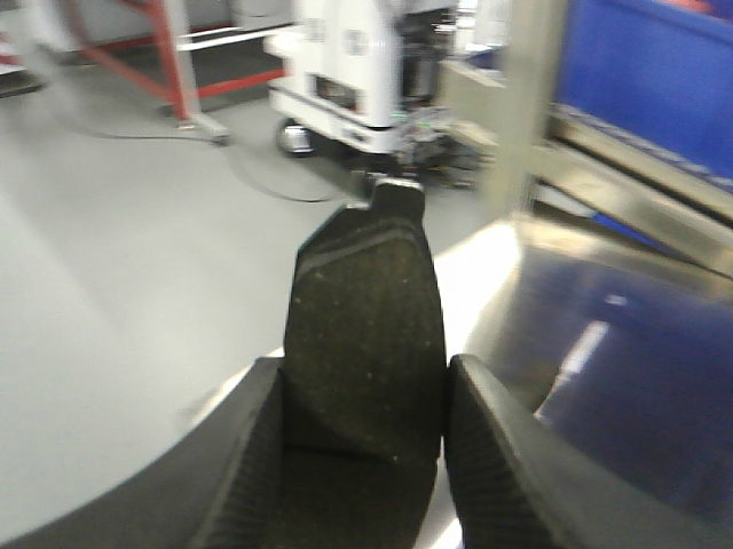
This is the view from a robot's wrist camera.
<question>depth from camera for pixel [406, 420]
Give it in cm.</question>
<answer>11.9 centimeters.</answer>
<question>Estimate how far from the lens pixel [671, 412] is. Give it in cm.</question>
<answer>45.6 centimeters.</answer>
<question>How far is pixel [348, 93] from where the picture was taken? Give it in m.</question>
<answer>2.149 meters.</answer>
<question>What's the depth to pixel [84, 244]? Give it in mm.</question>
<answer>2025 millimeters.</answer>
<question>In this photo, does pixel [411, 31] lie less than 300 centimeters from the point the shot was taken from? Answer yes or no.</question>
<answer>Yes.</answer>
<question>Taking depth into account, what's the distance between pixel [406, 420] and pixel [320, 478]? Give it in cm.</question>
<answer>2.2 centimeters.</answer>
